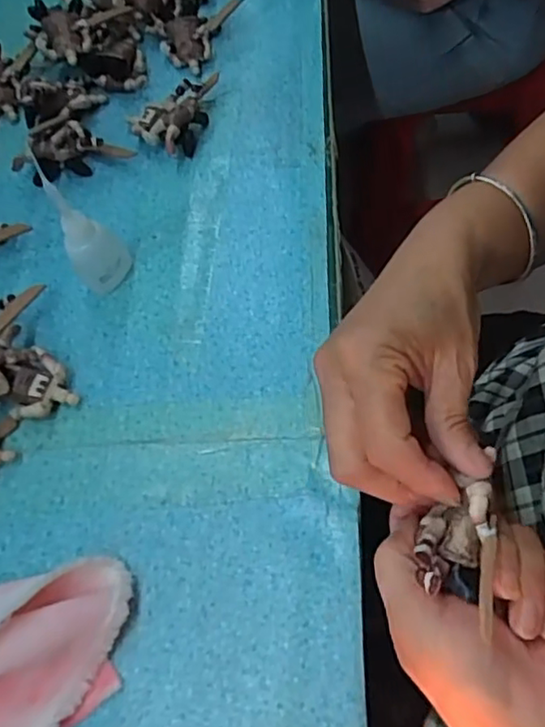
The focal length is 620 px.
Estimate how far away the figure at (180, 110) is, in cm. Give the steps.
Edges: (215, 72), (173, 155)
Real size: about 7.0 cm
Apparent size = sqrt((215 - 173)^2 + (155 - 72)^2) = 93 px
Depth = focal length * real size / apparent size = 620 * 7.0 / 93 = 46.7 cm
